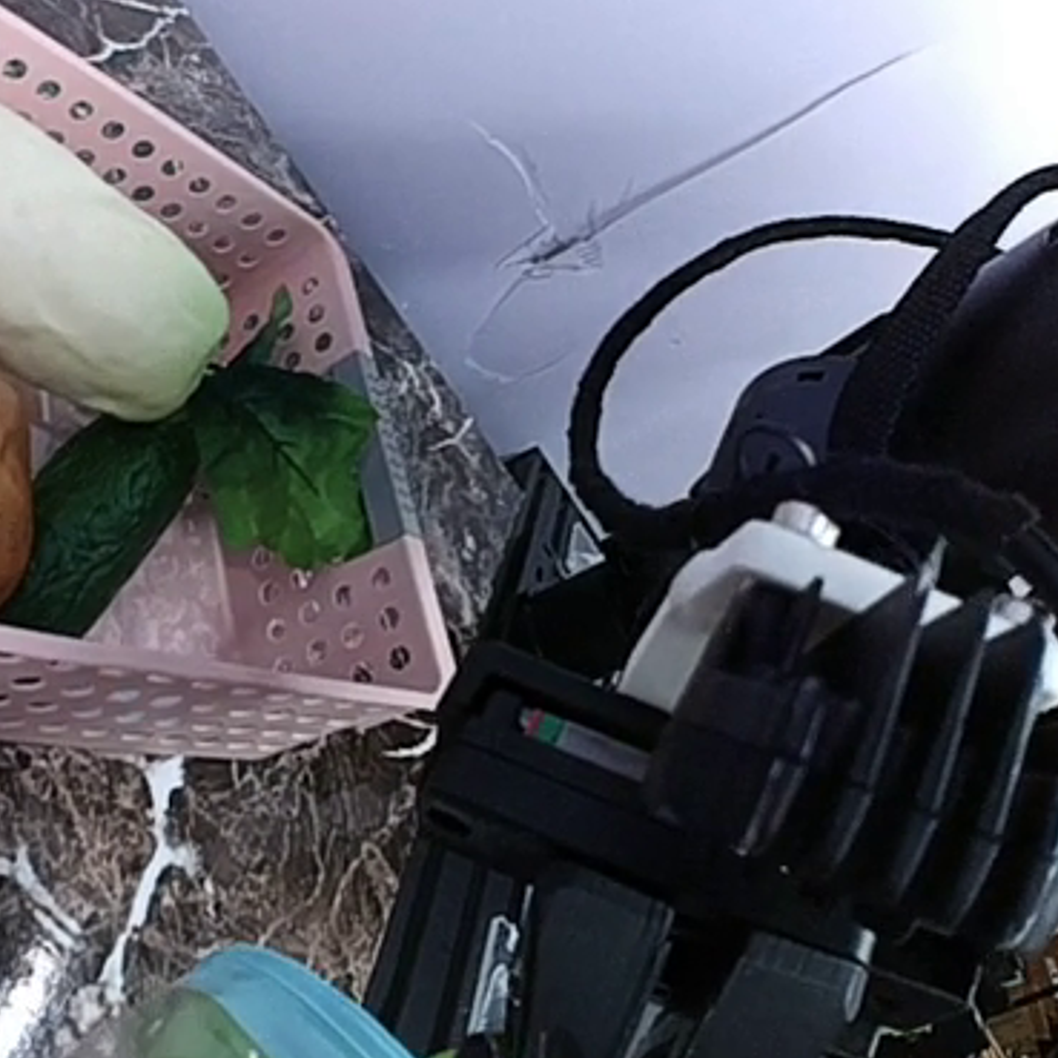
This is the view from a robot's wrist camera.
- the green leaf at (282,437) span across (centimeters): 5.5
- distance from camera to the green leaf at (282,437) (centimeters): 32.9
